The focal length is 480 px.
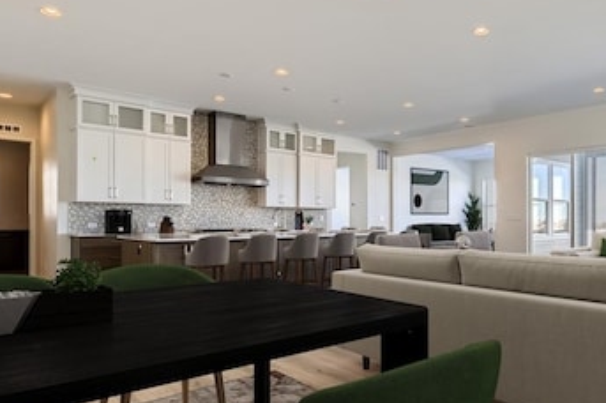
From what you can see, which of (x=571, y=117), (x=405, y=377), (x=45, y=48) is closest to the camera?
(x=405, y=377)

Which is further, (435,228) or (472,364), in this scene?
(435,228)

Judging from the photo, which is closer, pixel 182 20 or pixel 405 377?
pixel 405 377

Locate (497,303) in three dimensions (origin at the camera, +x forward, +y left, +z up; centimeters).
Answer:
(226, -98, -52)

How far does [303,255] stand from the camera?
22.1ft

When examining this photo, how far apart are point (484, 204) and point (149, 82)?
895 cm

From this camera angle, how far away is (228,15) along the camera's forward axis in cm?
407

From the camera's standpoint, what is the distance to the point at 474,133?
834 cm

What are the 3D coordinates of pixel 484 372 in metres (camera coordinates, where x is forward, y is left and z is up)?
(0.97, -0.39, -0.37)

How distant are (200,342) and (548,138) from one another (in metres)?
7.20

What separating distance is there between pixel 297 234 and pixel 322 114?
209cm

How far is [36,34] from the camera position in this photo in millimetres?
4947

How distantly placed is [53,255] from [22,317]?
6.21 meters

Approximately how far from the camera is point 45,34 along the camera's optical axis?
4.93 m

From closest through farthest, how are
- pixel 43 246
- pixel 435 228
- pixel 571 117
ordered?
pixel 571 117, pixel 43 246, pixel 435 228

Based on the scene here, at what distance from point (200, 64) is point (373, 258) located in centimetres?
335

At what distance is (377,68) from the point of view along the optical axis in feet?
17.1

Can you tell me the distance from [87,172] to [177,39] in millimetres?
2872

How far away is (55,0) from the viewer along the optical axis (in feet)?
13.4

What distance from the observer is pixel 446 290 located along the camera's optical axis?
8.36 feet

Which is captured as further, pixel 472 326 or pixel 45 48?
pixel 45 48

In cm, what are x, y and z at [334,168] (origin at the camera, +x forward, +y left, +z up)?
(931, -69, 62)

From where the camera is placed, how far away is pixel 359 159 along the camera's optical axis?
34.8 ft
